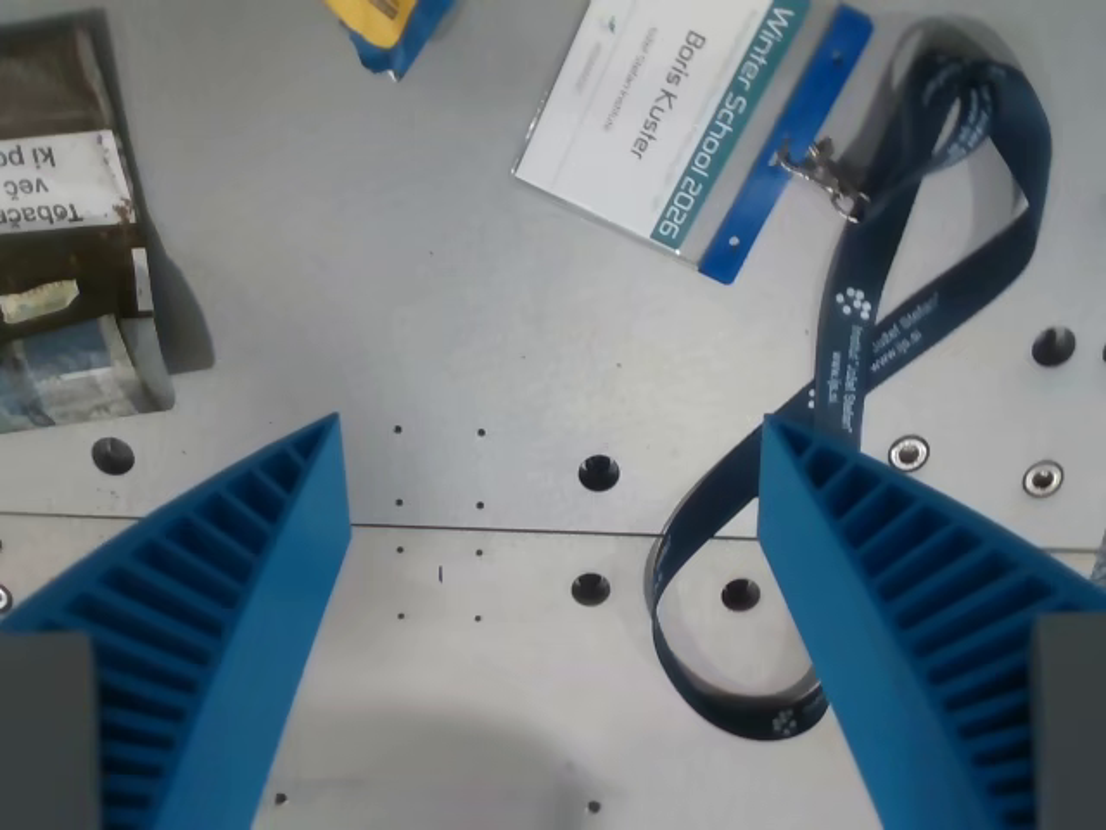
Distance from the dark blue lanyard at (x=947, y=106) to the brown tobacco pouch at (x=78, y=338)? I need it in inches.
13 in
